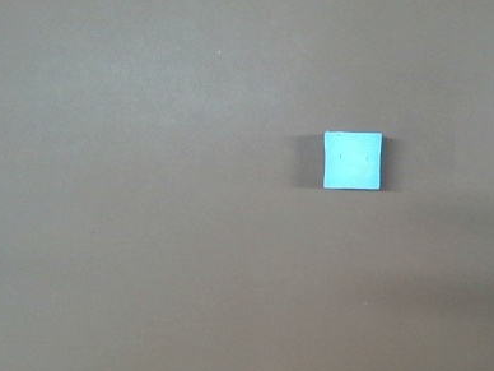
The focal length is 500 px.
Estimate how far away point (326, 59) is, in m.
0.565
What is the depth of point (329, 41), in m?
0.561
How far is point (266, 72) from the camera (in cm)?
57.1
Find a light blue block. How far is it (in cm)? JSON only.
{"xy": [353, 153], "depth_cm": 52.8}
